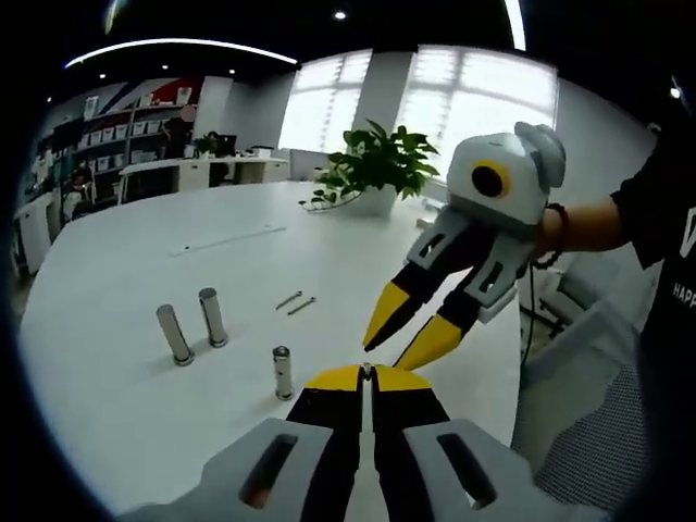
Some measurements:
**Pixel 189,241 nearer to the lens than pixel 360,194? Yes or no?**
yes

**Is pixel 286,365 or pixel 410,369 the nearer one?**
pixel 410,369

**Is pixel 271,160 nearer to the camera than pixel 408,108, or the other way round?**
pixel 408,108

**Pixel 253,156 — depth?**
321.2 cm

